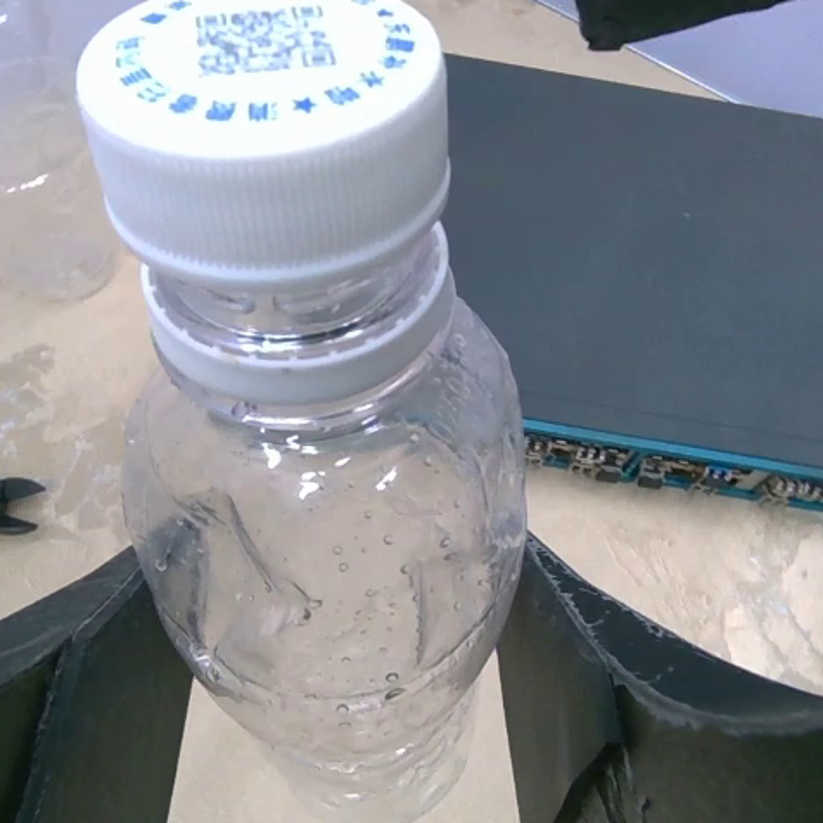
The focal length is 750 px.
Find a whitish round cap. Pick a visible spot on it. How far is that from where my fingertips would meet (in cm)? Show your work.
Where the fingertips would meet: at (351, 535), depth: about 14.8 cm
Whitish round cap: at (263, 95), depth: about 5.6 cm
Forward = object depth - fingertip depth = 5.6 - 14.8 = -9.2 cm
Right of the fingertips: about -0.2 cm
Down from the fingertips: about -4.8 cm
Distance = sqrt(forward^2 + right^2 + down^2) = sqrt((-9.2)^2 + (-0.2)^2 + (-4.8)^2) = 10.4 cm
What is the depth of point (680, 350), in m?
0.416
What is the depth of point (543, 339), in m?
0.411
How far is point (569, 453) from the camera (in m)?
0.401
